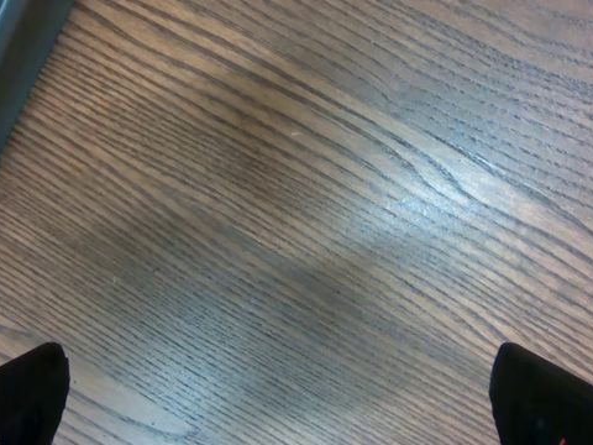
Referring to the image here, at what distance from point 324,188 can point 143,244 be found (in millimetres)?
82

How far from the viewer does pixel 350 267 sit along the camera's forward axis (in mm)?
171

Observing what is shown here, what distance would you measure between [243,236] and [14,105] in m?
0.113

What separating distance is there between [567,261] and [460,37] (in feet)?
0.327

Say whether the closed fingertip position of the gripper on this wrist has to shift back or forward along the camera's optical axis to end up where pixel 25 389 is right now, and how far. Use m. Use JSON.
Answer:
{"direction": "back", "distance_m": 0.017}

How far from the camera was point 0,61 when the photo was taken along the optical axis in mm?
137

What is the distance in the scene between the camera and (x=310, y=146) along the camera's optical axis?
0.166m

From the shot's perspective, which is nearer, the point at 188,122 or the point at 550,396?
the point at 550,396

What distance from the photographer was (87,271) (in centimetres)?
17.6

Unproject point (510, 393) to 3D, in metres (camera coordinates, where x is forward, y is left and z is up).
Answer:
(0.083, -0.043, -0.035)

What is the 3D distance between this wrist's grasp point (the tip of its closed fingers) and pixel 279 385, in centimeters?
9.1

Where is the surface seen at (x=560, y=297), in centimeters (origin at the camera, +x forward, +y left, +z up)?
(16.9, -10.8, -3.1)

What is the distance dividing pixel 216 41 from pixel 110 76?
0.158 feet

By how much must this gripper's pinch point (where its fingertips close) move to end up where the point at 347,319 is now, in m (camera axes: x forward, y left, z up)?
(0.078, -0.028, -0.008)

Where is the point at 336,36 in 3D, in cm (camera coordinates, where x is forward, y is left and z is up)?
(16.2, -1.6, 7.5)

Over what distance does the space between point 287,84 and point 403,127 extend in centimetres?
5.0

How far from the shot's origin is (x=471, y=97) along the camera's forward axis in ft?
0.532

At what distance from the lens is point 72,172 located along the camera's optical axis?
17.1 cm

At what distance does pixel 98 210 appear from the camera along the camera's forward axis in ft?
0.567

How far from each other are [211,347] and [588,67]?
0.625 feet

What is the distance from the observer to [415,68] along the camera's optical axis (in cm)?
16.2

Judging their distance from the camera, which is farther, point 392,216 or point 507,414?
point 392,216

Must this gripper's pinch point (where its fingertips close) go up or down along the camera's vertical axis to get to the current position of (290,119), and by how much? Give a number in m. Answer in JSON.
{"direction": "up", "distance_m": 0.076}

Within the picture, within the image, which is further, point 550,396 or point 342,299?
point 342,299

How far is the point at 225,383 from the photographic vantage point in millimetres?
179
